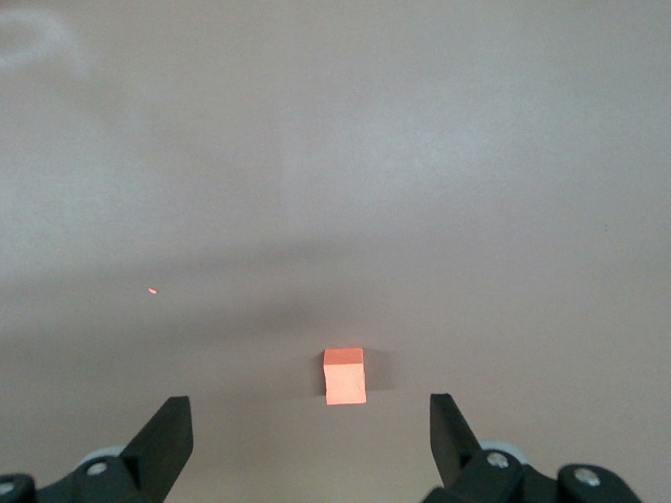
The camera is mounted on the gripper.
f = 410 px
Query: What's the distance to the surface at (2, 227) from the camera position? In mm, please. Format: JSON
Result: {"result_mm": 644}
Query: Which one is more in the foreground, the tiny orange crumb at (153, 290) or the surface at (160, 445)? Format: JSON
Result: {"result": "surface at (160, 445)"}
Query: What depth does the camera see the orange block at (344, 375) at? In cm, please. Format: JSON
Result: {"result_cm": 58.8}
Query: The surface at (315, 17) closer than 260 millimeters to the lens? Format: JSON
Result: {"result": false}
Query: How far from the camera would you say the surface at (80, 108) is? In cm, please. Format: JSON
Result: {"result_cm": 60.9}
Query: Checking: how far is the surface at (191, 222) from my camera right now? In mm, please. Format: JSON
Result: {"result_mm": 628}
